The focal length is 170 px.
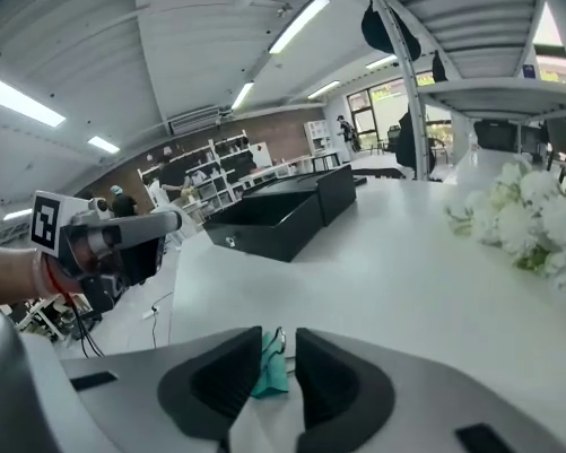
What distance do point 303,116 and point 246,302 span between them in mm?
6237

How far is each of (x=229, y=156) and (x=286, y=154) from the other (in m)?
1.715

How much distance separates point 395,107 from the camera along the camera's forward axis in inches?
143.14

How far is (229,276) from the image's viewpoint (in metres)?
0.250

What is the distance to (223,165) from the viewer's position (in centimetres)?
454.5

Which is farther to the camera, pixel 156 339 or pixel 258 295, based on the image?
pixel 156 339

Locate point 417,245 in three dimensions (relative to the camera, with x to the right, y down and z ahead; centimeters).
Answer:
(17.2, 2.1, 18.3)

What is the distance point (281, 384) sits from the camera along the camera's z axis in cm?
8.7

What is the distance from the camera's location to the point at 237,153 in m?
4.604

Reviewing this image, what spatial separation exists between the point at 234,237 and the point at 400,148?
0.635 m

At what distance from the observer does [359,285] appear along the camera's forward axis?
16.2 centimetres

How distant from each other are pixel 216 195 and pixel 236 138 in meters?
1.733

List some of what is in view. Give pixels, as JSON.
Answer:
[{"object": "small teal clip", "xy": [270, 367]}]

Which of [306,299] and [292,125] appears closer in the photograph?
[306,299]

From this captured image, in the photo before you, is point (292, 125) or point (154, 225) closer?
point (154, 225)

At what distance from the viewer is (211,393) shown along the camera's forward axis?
0.053 metres

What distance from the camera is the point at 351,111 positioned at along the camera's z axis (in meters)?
4.841

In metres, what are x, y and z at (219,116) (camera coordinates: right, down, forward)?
(-1.711, -3.033, 4.166)
